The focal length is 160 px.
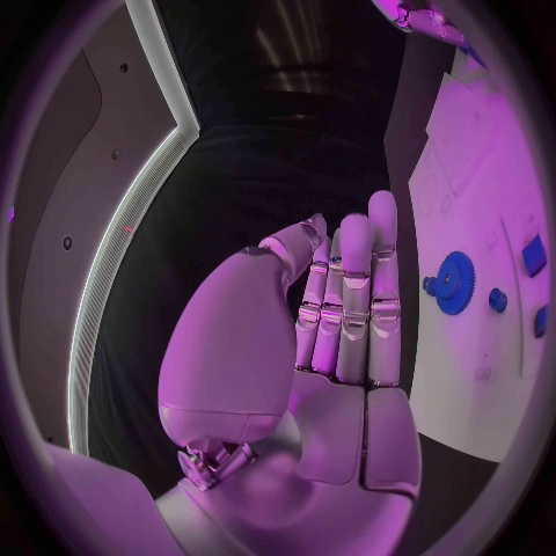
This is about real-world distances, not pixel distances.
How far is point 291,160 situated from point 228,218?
0.47 meters

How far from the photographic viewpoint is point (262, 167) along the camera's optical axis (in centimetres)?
87.9

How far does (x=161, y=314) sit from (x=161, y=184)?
101.3cm

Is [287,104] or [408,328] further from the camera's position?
[287,104]

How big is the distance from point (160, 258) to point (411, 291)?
1.18 metres

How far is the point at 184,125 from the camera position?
1107 mm

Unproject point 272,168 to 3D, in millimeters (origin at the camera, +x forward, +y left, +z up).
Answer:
(858, 45, 526)

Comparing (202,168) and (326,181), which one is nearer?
(326,181)

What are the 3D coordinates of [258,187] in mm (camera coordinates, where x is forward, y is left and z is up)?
(830, 122, 412)

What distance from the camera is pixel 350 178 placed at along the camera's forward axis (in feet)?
2.38

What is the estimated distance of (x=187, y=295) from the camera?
71.2 cm

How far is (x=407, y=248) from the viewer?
0.915 feet

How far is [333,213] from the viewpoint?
2.264 feet

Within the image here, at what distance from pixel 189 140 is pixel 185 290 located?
52.43 inches

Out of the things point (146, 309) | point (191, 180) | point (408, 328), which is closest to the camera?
point (408, 328)

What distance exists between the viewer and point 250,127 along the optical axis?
1.08 metres

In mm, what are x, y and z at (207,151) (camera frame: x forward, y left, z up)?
(1107, 627, 879)

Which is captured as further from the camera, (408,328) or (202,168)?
(202,168)

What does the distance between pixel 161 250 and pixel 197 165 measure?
2.142 feet

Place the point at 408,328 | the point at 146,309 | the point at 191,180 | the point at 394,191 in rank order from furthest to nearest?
the point at 191,180 → the point at 146,309 → the point at 394,191 → the point at 408,328

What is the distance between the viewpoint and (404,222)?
0.30 meters

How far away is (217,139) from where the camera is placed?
114.1 centimetres

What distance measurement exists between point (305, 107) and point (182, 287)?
1.25 meters
